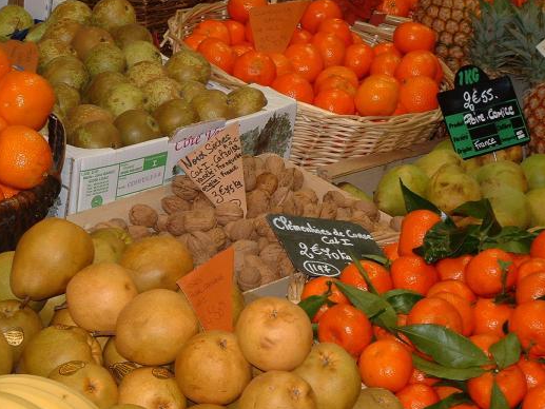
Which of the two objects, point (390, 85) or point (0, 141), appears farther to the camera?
point (390, 85)

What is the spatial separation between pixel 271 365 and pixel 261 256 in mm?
713

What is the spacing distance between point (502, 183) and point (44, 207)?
1.48 meters

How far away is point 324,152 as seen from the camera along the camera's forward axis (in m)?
3.00

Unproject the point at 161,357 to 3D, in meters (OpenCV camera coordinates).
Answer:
(-0.23, 0.32, 1.68)

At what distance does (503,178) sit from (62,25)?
1694mm

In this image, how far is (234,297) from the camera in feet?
6.24

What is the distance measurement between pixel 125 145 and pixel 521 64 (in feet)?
5.88

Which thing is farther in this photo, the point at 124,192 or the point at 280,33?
the point at 280,33

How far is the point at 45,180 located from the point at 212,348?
2.46 feet

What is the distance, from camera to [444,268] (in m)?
2.16

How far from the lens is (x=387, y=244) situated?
8.03 ft

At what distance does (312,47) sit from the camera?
10.8 feet

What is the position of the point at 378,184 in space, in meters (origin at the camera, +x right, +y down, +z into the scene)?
(0.38, -0.07, 2.89)

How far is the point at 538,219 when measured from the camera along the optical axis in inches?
103

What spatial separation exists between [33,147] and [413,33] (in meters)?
1.93

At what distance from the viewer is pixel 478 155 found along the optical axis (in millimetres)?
2936

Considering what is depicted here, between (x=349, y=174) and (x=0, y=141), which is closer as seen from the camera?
(x=0, y=141)

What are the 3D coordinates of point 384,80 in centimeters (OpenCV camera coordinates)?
(41, -46, 303)

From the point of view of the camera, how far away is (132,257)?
76.4 inches

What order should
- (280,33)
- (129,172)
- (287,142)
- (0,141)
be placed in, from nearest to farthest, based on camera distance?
(0,141), (129,172), (287,142), (280,33)

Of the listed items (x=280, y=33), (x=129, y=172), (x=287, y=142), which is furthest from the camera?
(x=280, y=33)

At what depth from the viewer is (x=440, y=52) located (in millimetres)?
3677
